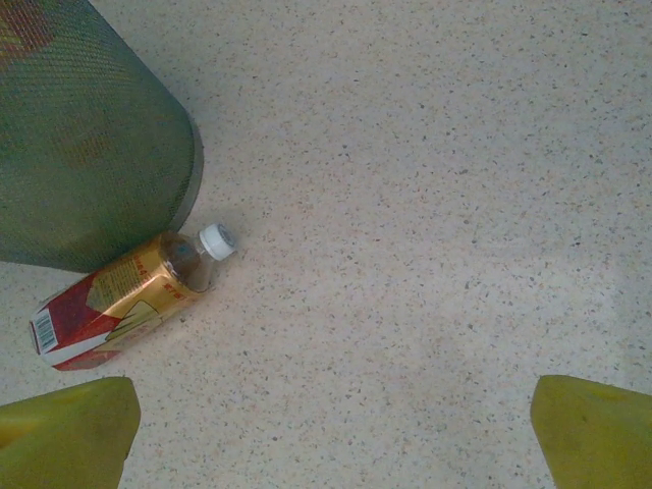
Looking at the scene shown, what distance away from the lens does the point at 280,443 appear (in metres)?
0.321

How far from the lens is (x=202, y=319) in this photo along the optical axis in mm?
366

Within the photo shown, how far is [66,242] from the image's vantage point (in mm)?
301

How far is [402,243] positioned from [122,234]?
9.28 inches

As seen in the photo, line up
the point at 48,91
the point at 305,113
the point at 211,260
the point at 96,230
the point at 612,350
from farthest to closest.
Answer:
the point at 305,113 > the point at 211,260 > the point at 96,230 > the point at 612,350 > the point at 48,91

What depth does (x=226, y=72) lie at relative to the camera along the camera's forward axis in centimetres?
42.8

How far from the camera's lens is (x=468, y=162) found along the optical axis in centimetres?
33.7

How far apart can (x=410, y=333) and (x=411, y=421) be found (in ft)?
0.214

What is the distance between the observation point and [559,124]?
32.4 centimetres

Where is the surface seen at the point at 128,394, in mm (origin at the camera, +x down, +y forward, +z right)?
(34, 91, -46)

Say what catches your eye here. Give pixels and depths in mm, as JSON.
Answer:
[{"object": "worktop", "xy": [429, 154], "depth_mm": 347}, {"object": "bin", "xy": [92, 143], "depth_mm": 268}]

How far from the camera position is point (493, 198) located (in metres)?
0.324

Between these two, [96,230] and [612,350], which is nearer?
[612,350]

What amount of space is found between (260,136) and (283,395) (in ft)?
0.806

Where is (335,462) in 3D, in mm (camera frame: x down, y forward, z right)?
(166, 308, 6)

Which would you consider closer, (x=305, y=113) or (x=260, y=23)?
(x=305, y=113)

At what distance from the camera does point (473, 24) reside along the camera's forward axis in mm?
366

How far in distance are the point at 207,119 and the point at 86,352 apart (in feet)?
0.827
